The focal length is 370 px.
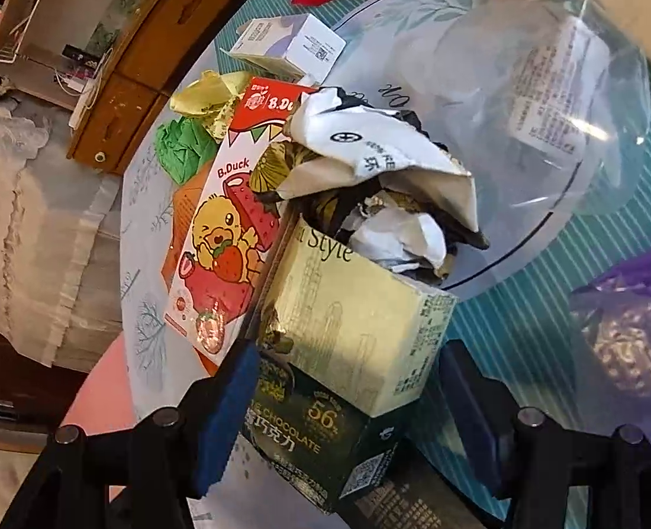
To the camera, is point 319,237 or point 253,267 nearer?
point 319,237

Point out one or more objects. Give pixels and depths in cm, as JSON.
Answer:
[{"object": "pistachio chocolate box", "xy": [354, 348], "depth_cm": 10.6}]

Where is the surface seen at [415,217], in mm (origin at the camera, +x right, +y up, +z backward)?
(26, 13, -102)

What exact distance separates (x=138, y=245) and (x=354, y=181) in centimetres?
36.1

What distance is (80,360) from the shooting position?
180.6 cm

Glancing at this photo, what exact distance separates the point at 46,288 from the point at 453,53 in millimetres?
1681

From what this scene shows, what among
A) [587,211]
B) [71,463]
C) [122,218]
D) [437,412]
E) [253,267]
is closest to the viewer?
[71,463]

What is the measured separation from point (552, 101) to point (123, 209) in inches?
20.09

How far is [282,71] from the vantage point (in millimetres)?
212

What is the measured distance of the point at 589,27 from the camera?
0.08 m

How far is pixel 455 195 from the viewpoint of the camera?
3.99 inches

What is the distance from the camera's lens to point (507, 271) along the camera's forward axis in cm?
12.3

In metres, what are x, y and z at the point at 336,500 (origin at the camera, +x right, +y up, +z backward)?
(0.003, -0.084, -0.109)

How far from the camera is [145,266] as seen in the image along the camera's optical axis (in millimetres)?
349

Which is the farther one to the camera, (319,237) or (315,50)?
(315,50)

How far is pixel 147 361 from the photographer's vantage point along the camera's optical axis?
31.1cm

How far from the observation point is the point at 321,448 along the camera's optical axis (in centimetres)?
11.3

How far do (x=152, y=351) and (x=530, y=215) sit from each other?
31.6cm
